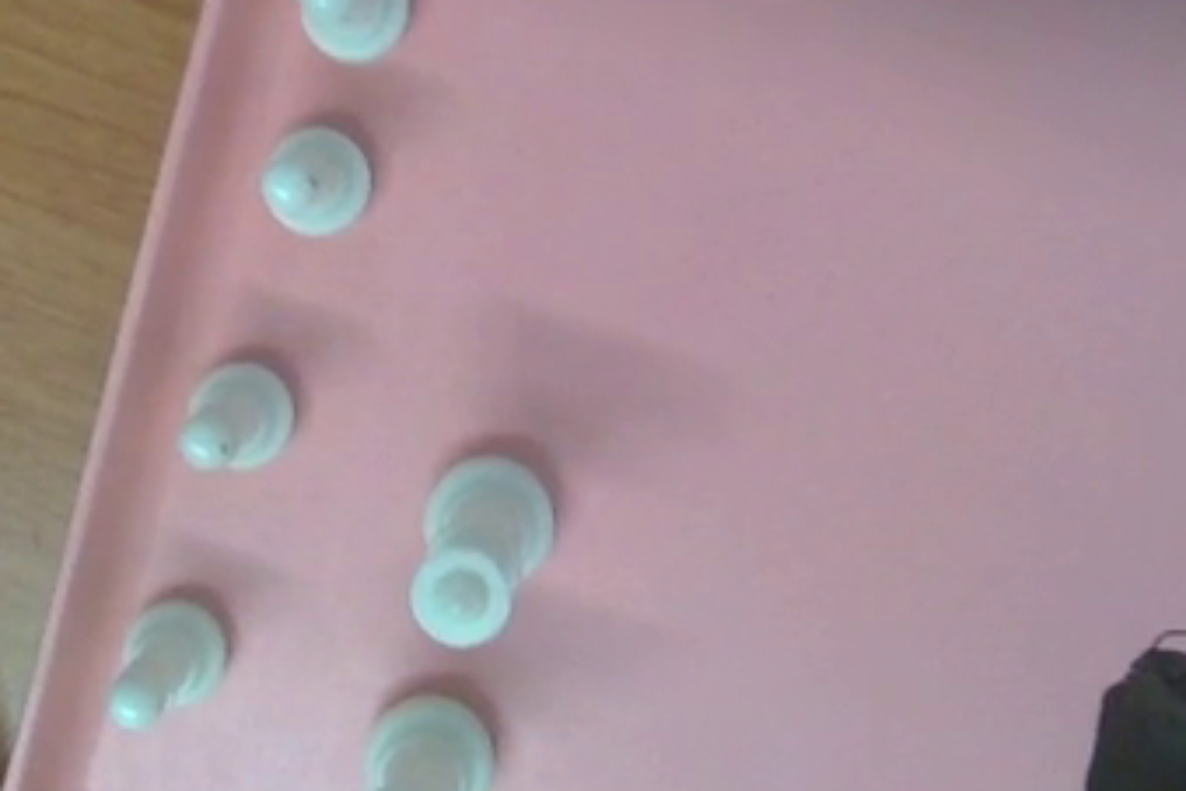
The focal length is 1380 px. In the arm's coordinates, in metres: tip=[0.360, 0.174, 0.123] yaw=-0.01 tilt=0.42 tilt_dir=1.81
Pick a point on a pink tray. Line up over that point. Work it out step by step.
Pink tray: pixel (977, 138)
Where the gripper would land: (569, 420)
Gap right in the picture: about 0.058 m
Gap up in the picture: about 0.042 m
Picture right, in the arm's axes = (cos(yaw), sin(yaw)) = (cos(-0.01), sin(-0.01)) = (1.000, -0.010)
Picture up, in the arm's axes = (-sin(yaw), cos(yaw)) = (0.010, 1.000)
Move = gap right * picture right + gap up * picture up = 0.058 * (1.000, -0.010) + 0.042 * (0.010, 1.000) = (0.058, 0.041) m
Goal = tip + move = (0.360, 0.174) + (0.058, 0.041) = (0.418, 0.215) m
Length of the move = sqrt(0.058^2 + 0.041^2) = 0.071 m
Lined up before moving (within 0.02 m)? 0.071 >= 0.02, so no
